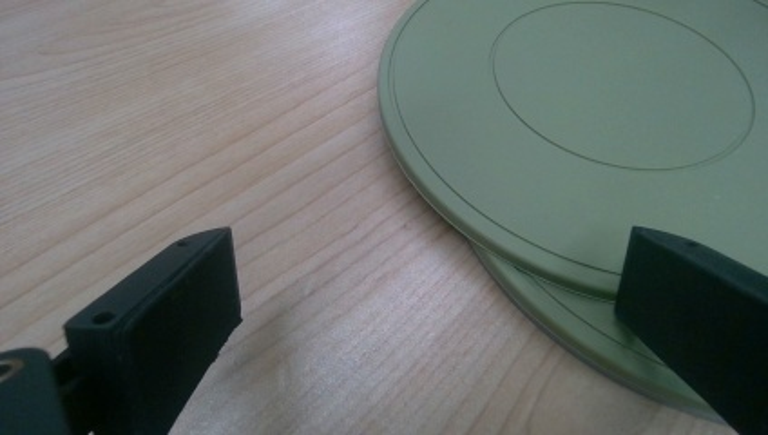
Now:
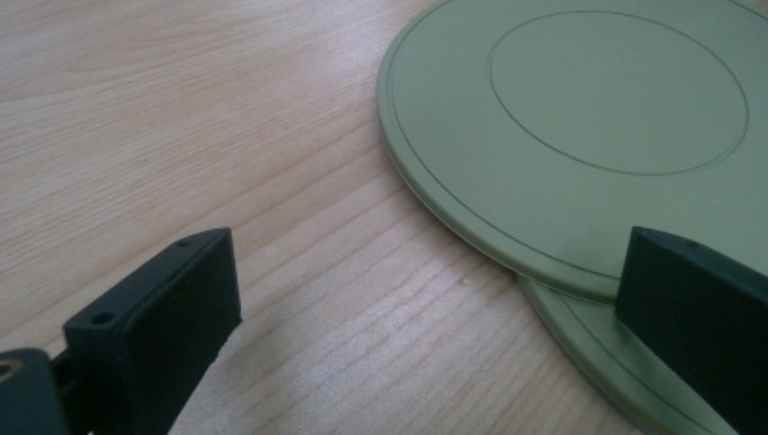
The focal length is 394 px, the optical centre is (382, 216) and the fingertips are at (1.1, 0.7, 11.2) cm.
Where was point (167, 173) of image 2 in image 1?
[135, 142]
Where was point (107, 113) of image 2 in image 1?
[78, 91]
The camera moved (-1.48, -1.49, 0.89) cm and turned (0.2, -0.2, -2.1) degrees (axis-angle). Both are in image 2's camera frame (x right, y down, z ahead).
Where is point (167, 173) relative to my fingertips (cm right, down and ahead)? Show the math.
Match in image 1: (135, 142)
Lens distortion: small
With the camera's turn undone = (135, 142) rotated by (-0.2, 0.2, 2.1) degrees = (140, 135)
Parallax in y = 135 − 173 = -38 px
Pixels from centre = 135 − 216 = -81 px
Depth = (focal length × move down − pixels from centre × move ahead) ÷ parallax = (394 × (-1.49) − (-81) × 0.89) ÷ (-38) = (-587.06 − (-72.09)) ÷ (-38) = -514.97 ÷ (-38) = 13.6 cm
Right of the camera = (x − centre x) × depth ÷ focal length = (167 − 382) × 13.6 ÷ 394 = -7.4 cm
Down from the camera = (y − centre y) × depth ÷ focal length = (173 − 216) × 13.6 ÷ 394 = -1.5 cm
From the fingertips = (right, down, depth) − fingertips = (-7.4, -1.5, 13.6) − (1.1, 0.7, 11.2) = (-8.5, -2.2, 2.4) cm
Between the fingers? no
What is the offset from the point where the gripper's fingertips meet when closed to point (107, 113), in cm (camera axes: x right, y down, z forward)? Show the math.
Match in image 1: (78, 91)
Lens distortion: small
With the camera's turn undone = (78, 91) rotated by (-0.2, 0.2, 2.1) degrees = (85, 82)
Parallax in y = 82 − 113 = -31 px
Pixels from centre = 82 − 216 = -134 px
Depth = (focal length × move down − pixels from centre × move ahead) ÷ parallax = (394 × (-1.49) − (-134) × 0.89) ÷ (-31) = (-587.06 − (-119.26)) ÷ (-31) = -467.8 ÷ (-31) = 15.1 cm
Right of the camera ≈ -10.7 cm
Down from the camera ≈ -4.0 cm
From the fingertips = (right, down, depth) − fingertips = (-10.7, -4.0, 15.1) − (1.1, 0.7, 11.2) = (-11.8, -4.7, 3.9) cm
Between the fingers? no
